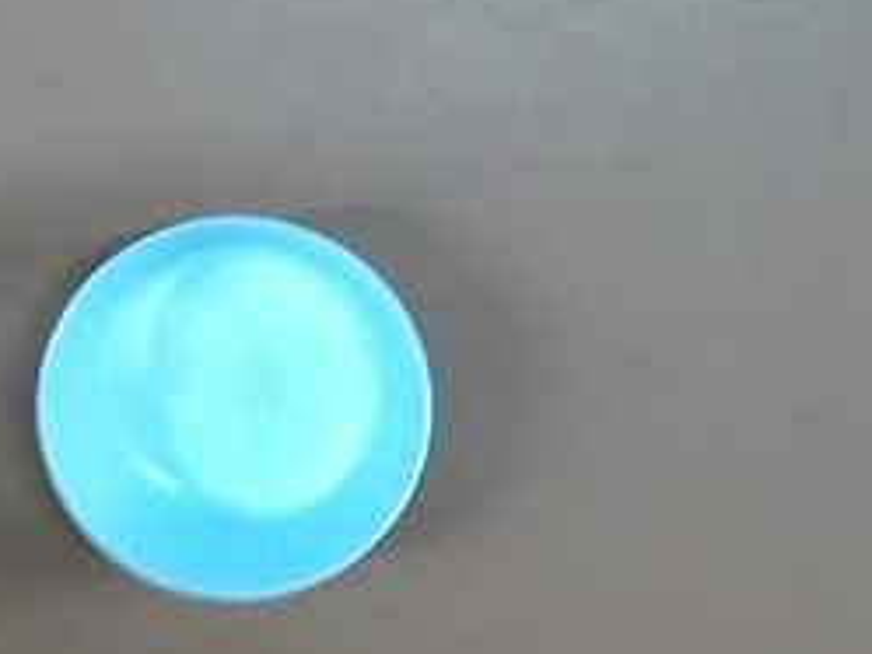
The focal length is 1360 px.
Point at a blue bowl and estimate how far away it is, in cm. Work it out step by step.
Pixel: (232, 407)
Endpoints: (40, 409), (432, 409)
Size in the image = 432 - 40 = 392 px
Real size: about 12.5 cm
Distance = focal length * real size / size in the image = 1360 * 12.5 / 392 = 43.4 cm
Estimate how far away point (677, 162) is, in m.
0.431
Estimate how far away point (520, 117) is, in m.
0.429
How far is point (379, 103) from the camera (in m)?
0.429
